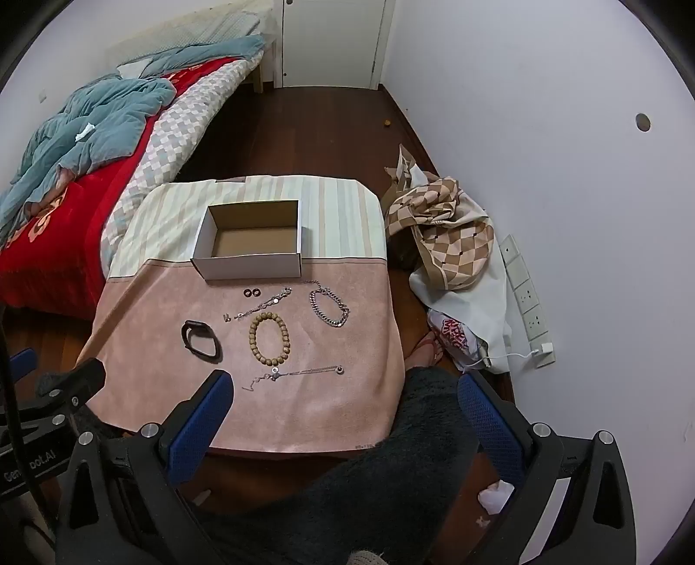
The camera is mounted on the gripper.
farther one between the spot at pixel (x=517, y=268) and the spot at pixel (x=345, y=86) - the spot at pixel (x=345, y=86)
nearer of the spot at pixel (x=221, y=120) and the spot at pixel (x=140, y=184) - the spot at pixel (x=140, y=184)
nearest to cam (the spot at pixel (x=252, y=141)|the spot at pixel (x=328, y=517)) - the spot at pixel (x=328, y=517)
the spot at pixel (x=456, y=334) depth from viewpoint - 73.2 centimetres
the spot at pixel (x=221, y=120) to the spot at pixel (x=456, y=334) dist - 196.4 centimetres
